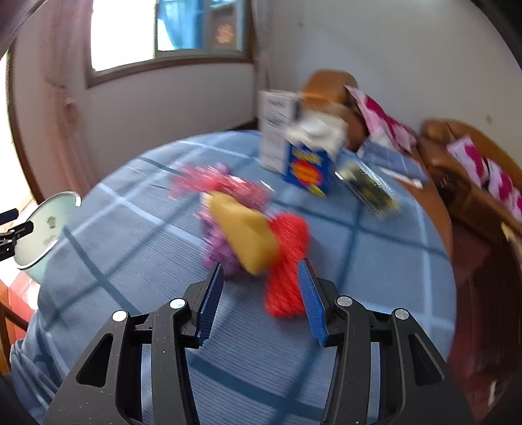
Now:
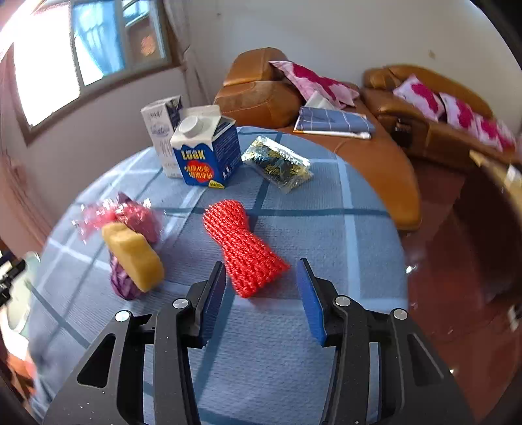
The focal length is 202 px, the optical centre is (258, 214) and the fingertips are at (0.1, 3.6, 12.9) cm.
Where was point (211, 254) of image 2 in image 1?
[319, 254]
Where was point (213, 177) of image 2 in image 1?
[317, 183]
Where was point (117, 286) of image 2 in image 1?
[214, 261]
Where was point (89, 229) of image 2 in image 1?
[182, 189]
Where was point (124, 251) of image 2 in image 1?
[246, 225]
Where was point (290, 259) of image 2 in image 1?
[383, 276]
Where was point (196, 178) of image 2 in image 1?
[297, 177]
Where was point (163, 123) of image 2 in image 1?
[281, 115]
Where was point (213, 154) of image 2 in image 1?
[327, 162]
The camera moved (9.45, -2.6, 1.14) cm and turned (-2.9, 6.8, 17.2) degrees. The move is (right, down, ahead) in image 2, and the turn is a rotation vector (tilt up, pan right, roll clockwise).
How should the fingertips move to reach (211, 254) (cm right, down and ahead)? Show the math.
Match in image 1: (319, 254)
Lens distortion: small
Without the rotation = (319, 254) rotated by (2.9, -6.8, -17.2) degrees = (301, 227)
Parallax in x = 301 − 211 = 90 px
Pixels from centre = 301 − 258 = 43 px
Depth = (focal length × move right − pixels from centre × move ahead) / parallax = (202 × 9.45 − 43 × 1.14) / 90 = (1908.9 − 49.02) / 90 = 1859.88 / 90 = 20.7 cm
Right of the camera = (x − centre x) × depth / focal length = (211 − 258) × 20.7 / 202 = -4.8 cm
Down from the camera = (y − centre y) × depth / focal length = (254 − 214) × 20.7 / 202 = 4.1 cm
Offset = (right, down, depth) − fingertips = (-4.8, 4.1, 20.7) − (0.1, 3.6, 12.9) = (-4.9, 0.5, 7.8) cm
Between the fingers? no
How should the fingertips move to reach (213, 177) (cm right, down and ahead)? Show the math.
Match in image 1: (317, 183)
Lens distortion: small
Without the rotation = (317, 183) rotated by (2.9, -6.8, -17.2) degrees = (280, 161)
Parallax in x = 280 − 213 = 67 px
Pixels from centre = 280 − 258 = 22 px
Depth = (focal length × move right − pixels from centre × move ahead) / parallax = (202 × 9.45 − 22 × 1.14) / 67 = (1908.9 − 25.08) / 67 = 1883.82 / 67 = 28.1 cm
Right of the camera ≈ -6.5 cm
Down from the camera ≈ -5.3 cm
Offset = (right, down, depth) − fingertips = (-6.5, -5.3, 28.1) − (0.1, 3.6, 12.9) = (-6.6, -8.9, 15.2) cm
Between the fingers? no
